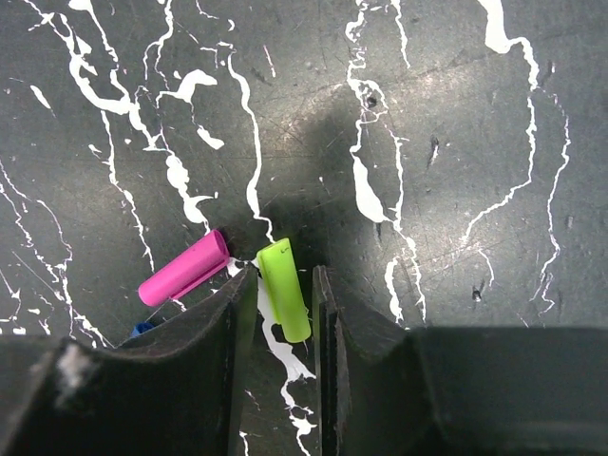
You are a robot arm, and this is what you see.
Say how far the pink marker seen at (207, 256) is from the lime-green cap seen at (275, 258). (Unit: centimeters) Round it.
approximately 3 cm
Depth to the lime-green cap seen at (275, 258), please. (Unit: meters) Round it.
approximately 0.14 m
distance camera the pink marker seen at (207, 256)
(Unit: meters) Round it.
approximately 0.14 m
